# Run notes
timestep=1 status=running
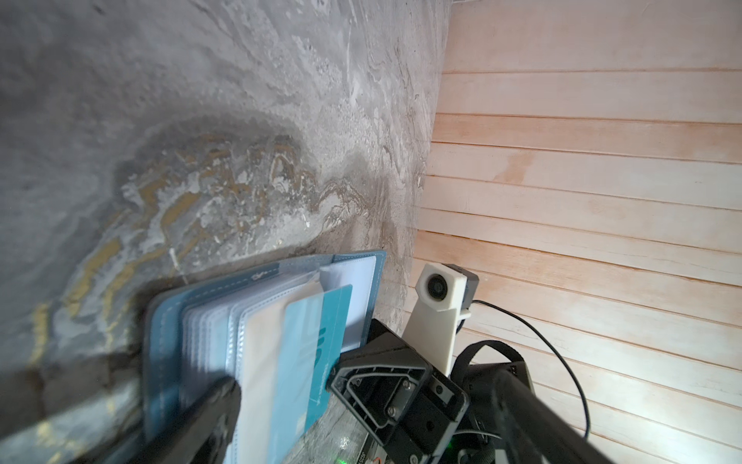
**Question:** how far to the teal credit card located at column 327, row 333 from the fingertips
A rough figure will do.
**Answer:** approximately 6 centimetres

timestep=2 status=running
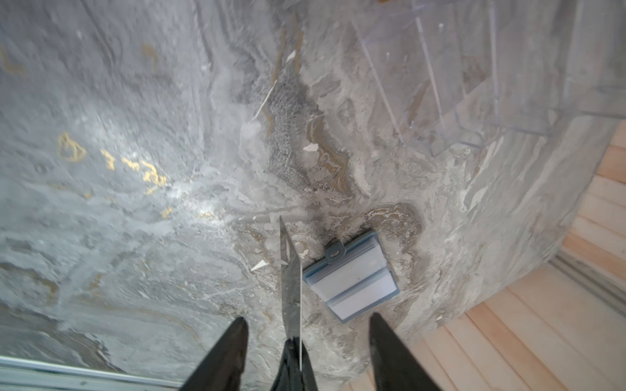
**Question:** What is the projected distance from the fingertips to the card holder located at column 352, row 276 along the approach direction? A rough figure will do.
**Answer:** approximately 15 centimetres

